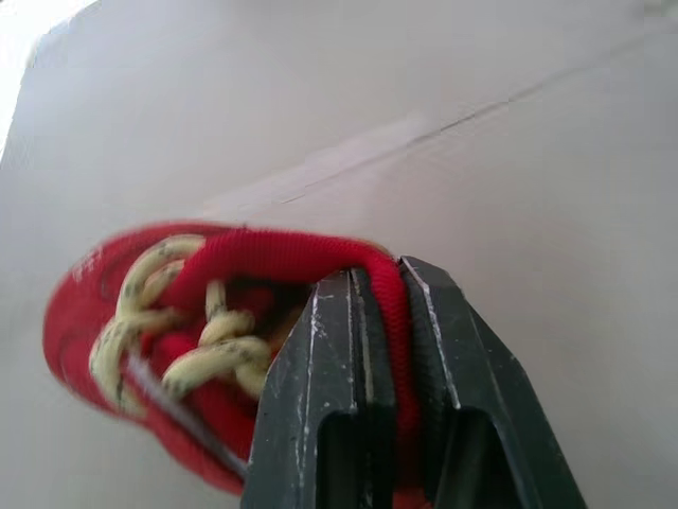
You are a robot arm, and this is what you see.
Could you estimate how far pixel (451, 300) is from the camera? 7.0 centimetres
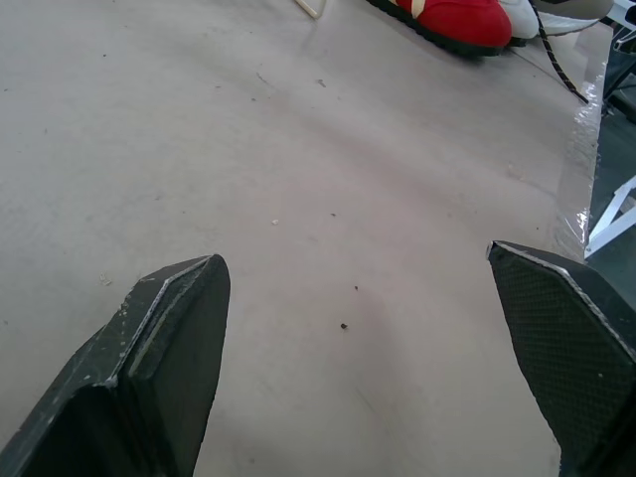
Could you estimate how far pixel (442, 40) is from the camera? 32.0 centimetres
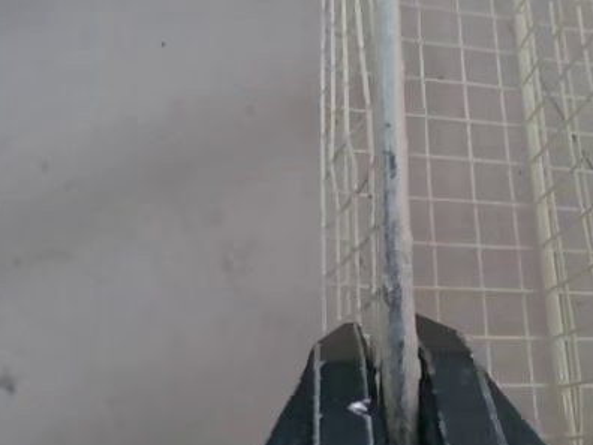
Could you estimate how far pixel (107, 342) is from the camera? 16.5 centimetres
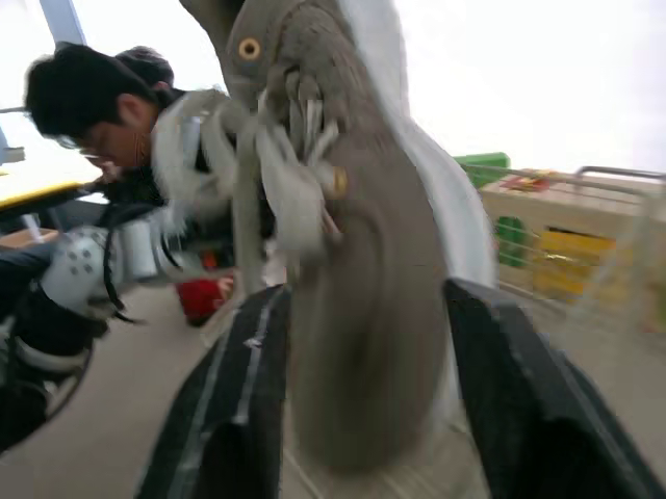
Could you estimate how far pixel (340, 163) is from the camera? 14.9 centimetres
